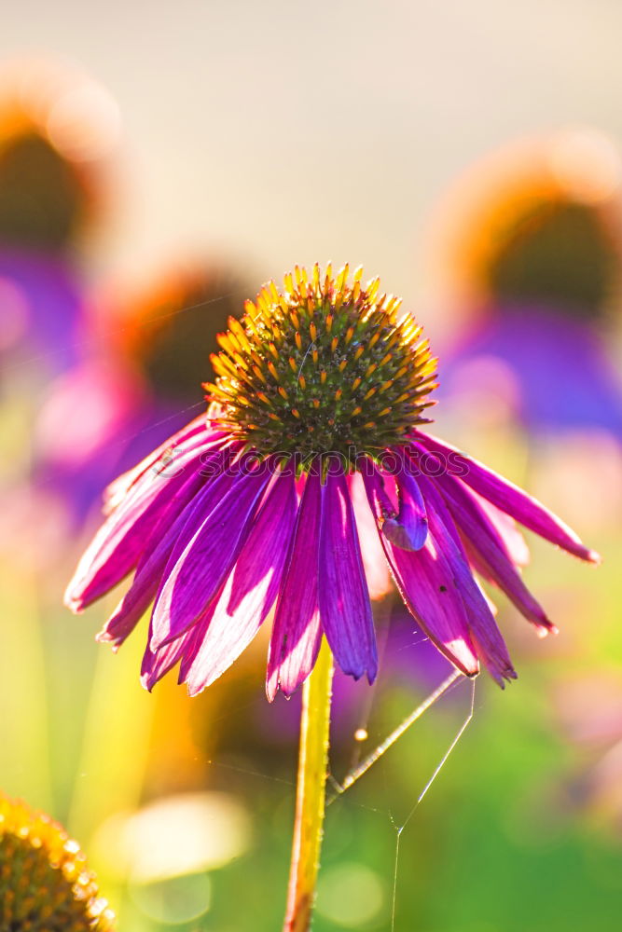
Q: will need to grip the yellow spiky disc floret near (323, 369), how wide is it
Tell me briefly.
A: I'd estimate 36 mm.
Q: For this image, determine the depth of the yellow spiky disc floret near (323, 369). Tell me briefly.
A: I'd estimate 237 mm.
